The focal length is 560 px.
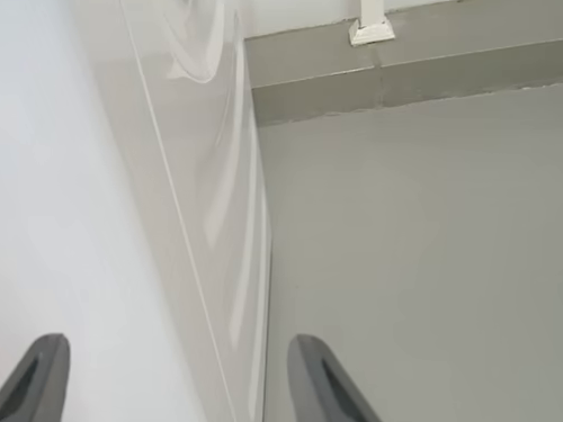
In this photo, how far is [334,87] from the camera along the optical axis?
1.073 m

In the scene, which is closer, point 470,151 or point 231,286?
point 231,286

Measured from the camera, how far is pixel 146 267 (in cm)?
23.4

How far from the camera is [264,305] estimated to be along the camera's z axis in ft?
2.102

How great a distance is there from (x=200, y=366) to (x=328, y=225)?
53.6 centimetres

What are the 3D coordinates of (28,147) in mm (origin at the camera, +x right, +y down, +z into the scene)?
(-95, -25, 201)

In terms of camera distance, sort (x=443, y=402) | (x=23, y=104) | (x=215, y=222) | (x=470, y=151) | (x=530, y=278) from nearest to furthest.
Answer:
(x=23, y=104) < (x=215, y=222) < (x=443, y=402) < (x=530, y=278) < (x=470, y=151)

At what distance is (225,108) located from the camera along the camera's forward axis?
45.6 cm

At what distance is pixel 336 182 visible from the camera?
0.912 meters

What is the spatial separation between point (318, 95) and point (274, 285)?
1.539 feet

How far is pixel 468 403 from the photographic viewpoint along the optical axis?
21.97 inches

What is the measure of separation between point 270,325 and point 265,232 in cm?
11.8

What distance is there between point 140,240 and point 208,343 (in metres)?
0.117

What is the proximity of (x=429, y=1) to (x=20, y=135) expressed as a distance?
122.0 cm

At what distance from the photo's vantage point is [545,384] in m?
0.571

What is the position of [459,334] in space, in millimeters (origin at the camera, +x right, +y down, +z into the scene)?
(188, 135, 632)

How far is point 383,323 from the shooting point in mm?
656

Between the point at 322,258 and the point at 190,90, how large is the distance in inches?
18.04

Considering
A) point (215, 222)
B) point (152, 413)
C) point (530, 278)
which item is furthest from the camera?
point (530, 278)

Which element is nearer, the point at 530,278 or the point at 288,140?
the point at 530,278

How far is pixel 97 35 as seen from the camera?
197 mm

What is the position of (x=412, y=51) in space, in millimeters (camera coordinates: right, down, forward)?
(217, -272, 1094)

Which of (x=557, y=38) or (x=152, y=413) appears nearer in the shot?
(x=152, y=413)
